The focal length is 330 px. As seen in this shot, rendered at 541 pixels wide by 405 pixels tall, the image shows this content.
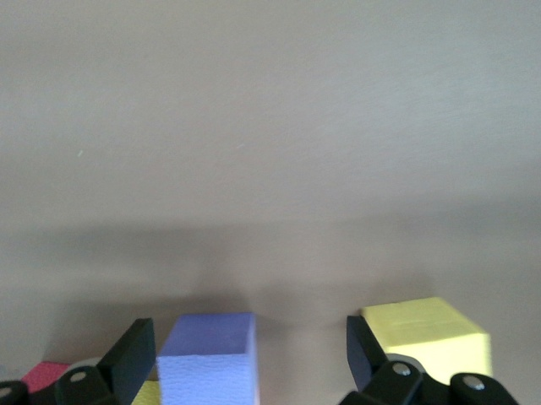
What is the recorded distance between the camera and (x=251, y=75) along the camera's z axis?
0.245 m

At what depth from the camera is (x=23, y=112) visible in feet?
0.804

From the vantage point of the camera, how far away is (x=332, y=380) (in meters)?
0.272

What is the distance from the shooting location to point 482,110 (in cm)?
25.1

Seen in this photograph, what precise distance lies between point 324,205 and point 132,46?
188 mm

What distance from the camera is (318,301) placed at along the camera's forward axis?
0.264 metres

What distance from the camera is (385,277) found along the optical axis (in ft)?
0.865

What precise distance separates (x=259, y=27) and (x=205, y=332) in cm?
22.4

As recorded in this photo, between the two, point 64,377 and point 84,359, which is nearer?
point 64,377

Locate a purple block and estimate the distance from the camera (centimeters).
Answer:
[210, 359], 19.4 centimeters

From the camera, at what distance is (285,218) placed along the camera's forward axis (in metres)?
0.256

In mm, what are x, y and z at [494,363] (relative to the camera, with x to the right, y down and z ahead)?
(188, 135, 274)

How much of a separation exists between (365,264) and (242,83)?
17.1 centimetres

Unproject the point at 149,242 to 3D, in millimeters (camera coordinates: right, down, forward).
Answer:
(-96, 30, 253)

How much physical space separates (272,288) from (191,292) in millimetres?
64

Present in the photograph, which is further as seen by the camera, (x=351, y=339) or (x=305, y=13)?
(x=305, y=13)

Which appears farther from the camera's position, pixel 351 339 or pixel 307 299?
pixel 307 299

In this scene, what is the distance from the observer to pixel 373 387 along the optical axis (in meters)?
0.095
